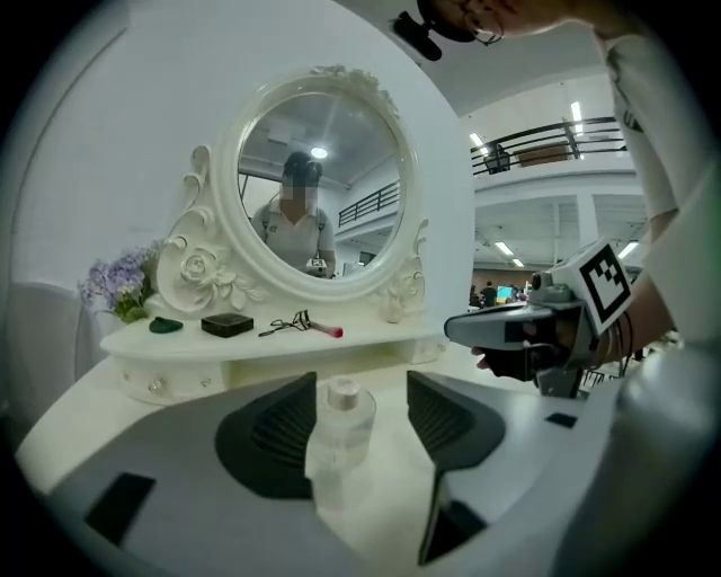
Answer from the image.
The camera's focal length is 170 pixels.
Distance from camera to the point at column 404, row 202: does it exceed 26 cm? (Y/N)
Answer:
Y
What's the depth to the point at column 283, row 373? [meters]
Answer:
From the viewpoint of this photo, the point at column 283, row 373 is 0.289 m away.
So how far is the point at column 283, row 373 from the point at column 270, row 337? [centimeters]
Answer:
Between the point at column 283, row 373 and the point at column 270, row 337, the distance is 10.0 cm.
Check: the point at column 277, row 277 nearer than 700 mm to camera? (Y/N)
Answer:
Y
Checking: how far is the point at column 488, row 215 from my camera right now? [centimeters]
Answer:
The point at column 488, row 215 appears at a camera distance of 256.4 cm.
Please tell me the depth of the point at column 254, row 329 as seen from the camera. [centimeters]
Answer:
From the lens, the point at column 254, row 329 is about 25.6 cm away.
